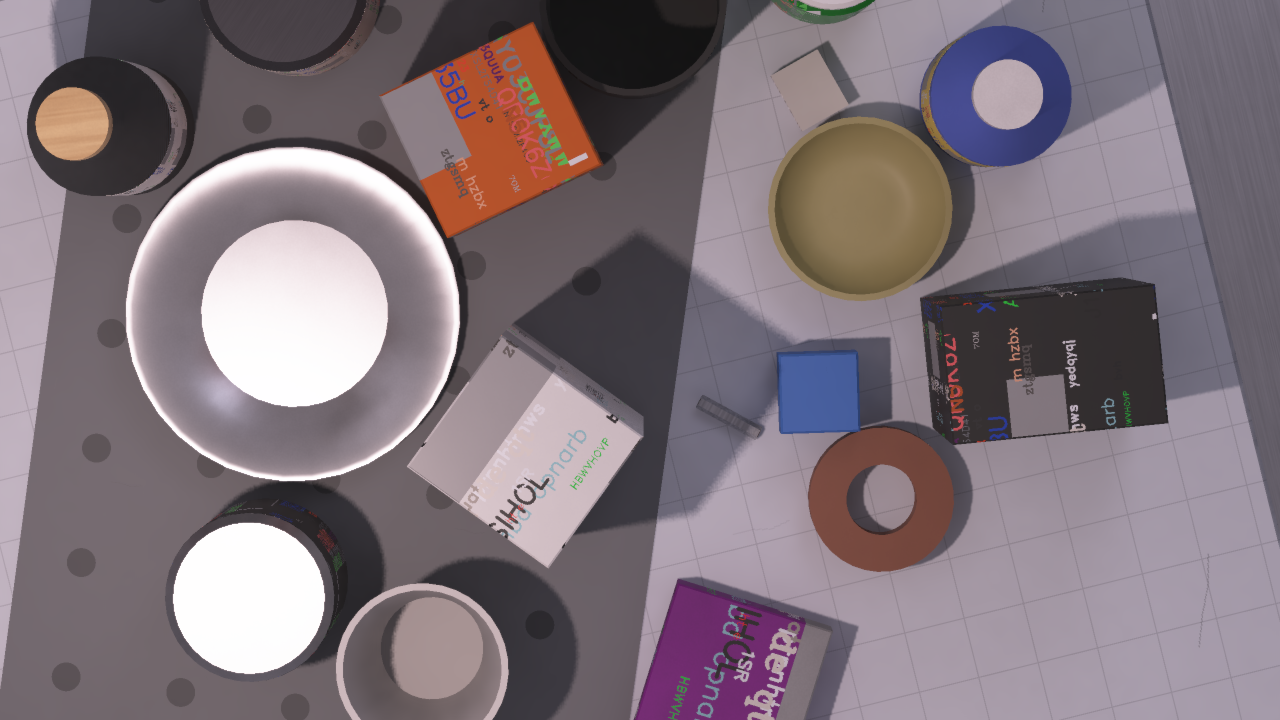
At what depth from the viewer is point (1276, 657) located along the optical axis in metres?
2.330

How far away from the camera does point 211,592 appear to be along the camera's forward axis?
7.280ft

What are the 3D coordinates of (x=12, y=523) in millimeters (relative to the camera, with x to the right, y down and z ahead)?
(-287, 75, 2329)

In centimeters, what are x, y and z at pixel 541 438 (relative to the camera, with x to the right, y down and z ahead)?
(-4.1, 3.3, 214.1)

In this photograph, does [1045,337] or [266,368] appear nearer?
[1045,337]

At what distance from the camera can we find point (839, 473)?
230.9 cm

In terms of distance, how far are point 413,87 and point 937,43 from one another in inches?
10.45

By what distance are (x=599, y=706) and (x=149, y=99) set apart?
1.202 feet

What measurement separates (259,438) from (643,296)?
187mm

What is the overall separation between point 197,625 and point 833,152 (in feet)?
1.194

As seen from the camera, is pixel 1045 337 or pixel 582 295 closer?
pixel 1045 337

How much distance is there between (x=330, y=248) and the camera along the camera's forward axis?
2320mm

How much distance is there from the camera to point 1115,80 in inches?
91.39

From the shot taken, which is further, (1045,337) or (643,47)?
(643,47)

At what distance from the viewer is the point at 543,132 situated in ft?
7.211

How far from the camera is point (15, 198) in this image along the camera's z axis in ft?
7.624

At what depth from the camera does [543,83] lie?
2197 millimetres
